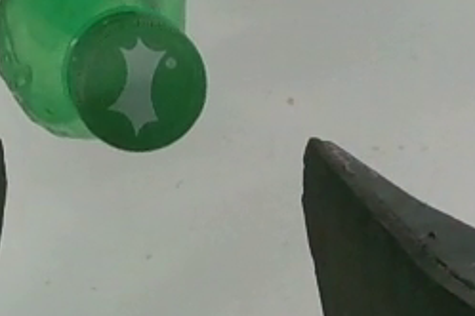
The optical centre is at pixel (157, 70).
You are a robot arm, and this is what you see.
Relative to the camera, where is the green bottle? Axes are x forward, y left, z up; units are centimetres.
(16.0, 1.3, 0.3)

